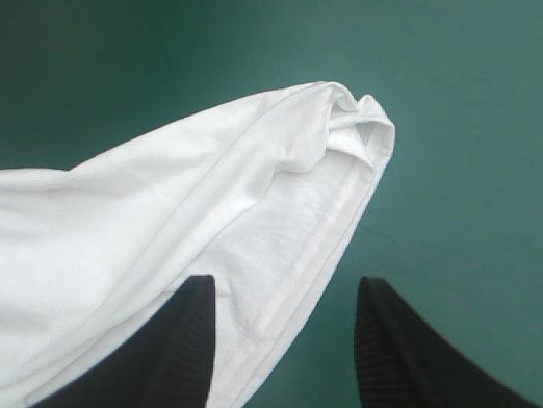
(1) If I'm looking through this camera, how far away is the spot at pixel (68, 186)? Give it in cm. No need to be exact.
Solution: 37 centimeters.
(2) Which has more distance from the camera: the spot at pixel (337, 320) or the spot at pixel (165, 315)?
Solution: The spot at pixel (337, 320).
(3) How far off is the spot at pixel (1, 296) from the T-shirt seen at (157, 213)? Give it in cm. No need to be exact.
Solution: 12 centimeters.
